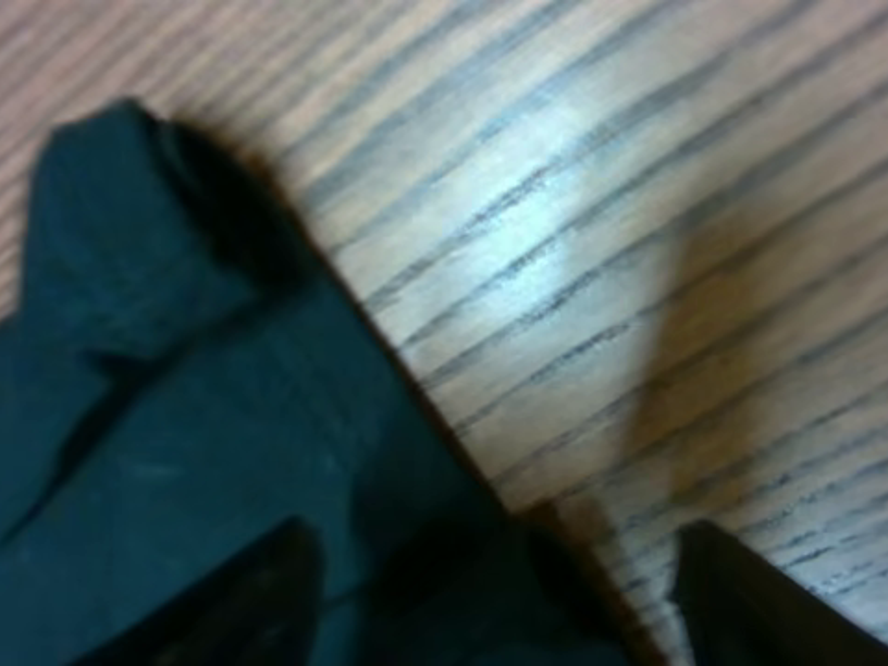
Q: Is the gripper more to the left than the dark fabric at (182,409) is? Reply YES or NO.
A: NO
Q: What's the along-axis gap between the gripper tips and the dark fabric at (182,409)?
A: Approx. 1.2 in.
